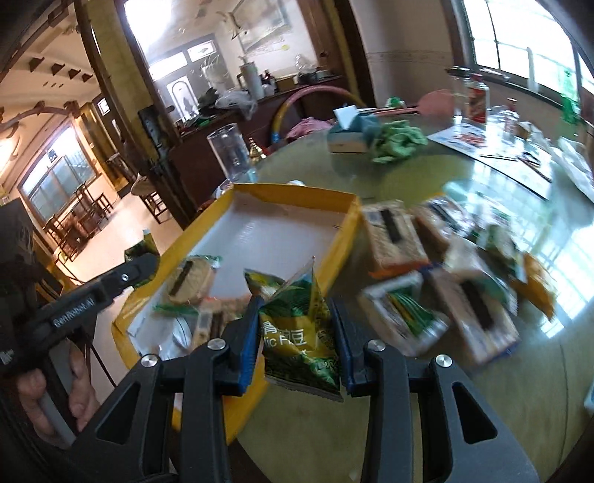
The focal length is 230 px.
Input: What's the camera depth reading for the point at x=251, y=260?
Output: 0.292 m
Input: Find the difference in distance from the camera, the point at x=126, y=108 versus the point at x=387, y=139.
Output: 0.461 m
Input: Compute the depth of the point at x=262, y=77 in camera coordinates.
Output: 1.139 m
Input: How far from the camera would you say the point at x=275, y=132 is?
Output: 1.225 m
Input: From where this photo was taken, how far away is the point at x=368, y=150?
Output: 0.418 m
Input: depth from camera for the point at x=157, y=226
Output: 2.218 m
